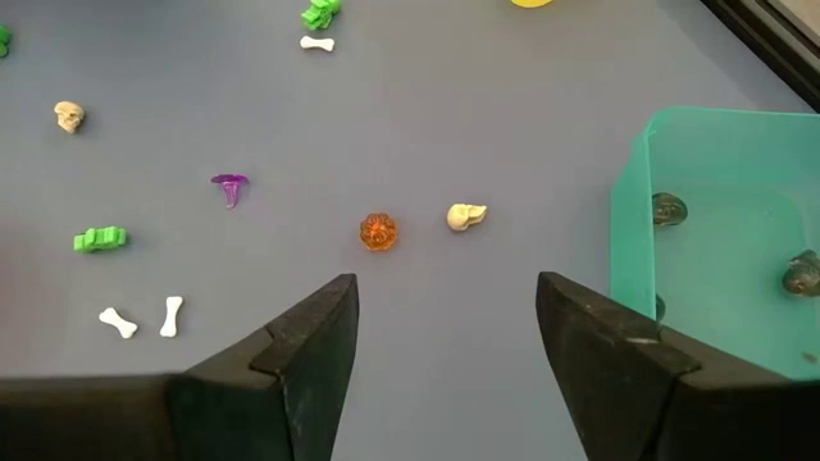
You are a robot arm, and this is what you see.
- would the orange pumpkin be more than 3.9 centimeters across
- No.
- Tell me the distance between the camera and the teal tray. (Unit: centimetres)
- Around 25.3 centimeters.
- How far from the camera would you say the beige skull is? (Unit: centimetres)
- Around 25.3 centimeters.
